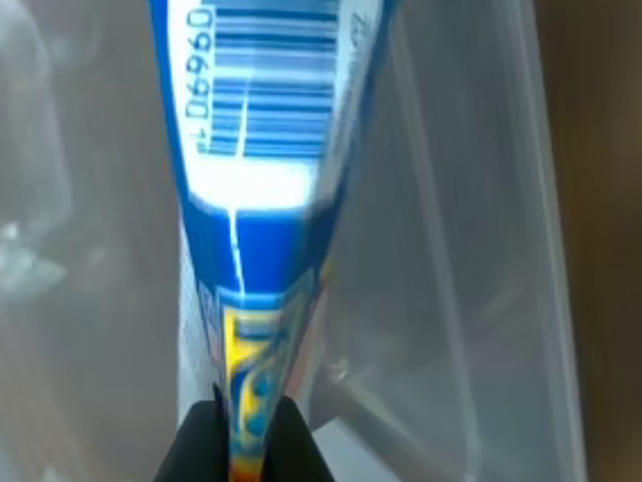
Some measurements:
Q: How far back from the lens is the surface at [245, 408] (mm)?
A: 80 millimetres
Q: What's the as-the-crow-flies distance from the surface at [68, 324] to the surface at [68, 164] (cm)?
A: 5.3 centimetres
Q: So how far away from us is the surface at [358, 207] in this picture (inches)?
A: 9.8 inches
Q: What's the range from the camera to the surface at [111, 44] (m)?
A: 0.203 metres
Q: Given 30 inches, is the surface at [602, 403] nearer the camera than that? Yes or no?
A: yes
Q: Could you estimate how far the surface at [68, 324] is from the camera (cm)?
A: 22.9 centimetres
